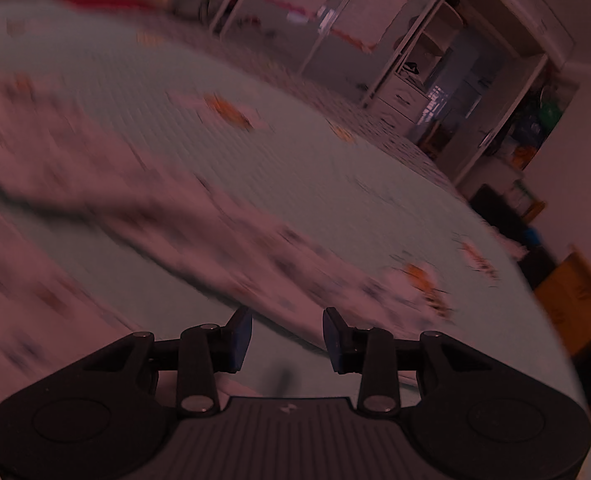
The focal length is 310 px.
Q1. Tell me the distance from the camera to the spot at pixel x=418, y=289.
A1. Approx. 0.33 m

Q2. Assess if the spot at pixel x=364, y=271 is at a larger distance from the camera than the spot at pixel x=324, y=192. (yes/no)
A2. No

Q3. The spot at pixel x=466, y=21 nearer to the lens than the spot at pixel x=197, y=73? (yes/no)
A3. No

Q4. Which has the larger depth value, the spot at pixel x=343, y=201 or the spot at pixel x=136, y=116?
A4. The spot at pixel x=343, y=201

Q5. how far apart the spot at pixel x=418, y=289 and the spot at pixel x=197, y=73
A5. Approx. 0.58 m

